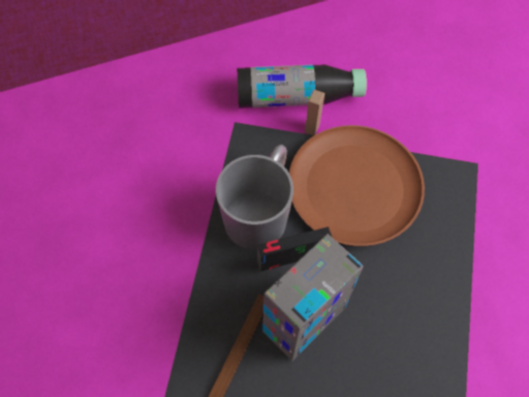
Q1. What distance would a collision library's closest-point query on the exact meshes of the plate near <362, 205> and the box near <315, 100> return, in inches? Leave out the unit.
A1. 0.2

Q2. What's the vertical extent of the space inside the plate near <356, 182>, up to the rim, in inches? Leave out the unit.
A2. 0.4

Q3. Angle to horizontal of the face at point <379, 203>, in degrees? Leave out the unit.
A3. 0

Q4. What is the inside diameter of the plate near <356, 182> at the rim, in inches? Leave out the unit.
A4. 5.3

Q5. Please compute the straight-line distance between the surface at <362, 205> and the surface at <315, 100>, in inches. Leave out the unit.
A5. 4.6

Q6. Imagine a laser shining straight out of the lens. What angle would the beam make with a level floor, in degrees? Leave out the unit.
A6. 64

